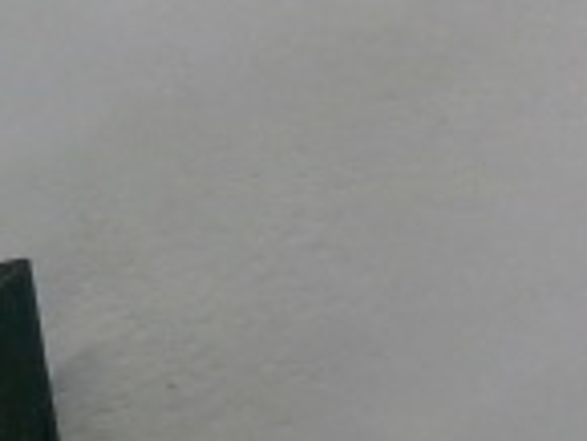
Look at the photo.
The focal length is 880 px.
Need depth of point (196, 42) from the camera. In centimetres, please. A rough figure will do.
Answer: about 13 centimetres
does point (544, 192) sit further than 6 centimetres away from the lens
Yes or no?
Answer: yes
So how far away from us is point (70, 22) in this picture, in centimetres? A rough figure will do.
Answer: about 13 centimetres
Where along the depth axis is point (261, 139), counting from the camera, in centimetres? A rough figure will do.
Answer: about 12 centimetres
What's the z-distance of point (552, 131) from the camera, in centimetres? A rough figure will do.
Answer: about 11 centimetres
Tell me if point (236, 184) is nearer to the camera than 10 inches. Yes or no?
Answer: yes
